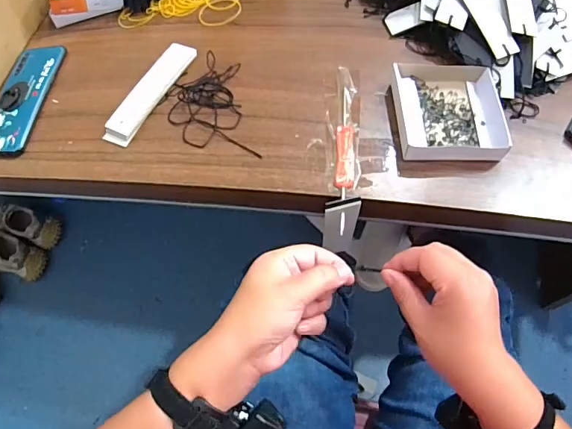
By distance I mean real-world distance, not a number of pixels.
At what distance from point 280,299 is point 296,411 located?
234 mm

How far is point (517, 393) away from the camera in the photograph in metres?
0.30

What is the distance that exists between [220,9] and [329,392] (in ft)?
1.57

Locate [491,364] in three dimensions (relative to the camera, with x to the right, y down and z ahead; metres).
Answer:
(0.152, 0.107, 0.301)

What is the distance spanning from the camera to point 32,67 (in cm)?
49.1

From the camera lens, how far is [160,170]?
16.73 inches

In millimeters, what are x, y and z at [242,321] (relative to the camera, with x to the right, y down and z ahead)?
(-30, 75, 319)

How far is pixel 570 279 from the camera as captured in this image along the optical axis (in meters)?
1.08

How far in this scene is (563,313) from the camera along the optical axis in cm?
109.6

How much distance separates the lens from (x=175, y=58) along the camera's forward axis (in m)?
0.47

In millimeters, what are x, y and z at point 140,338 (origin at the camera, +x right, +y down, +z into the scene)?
(-373, 320, 1117)

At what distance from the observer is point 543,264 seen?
3.590ft

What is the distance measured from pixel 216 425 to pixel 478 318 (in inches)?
8.14

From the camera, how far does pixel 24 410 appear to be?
103.0 cm

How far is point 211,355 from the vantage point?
31.5 cm

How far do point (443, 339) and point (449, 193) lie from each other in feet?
0.51
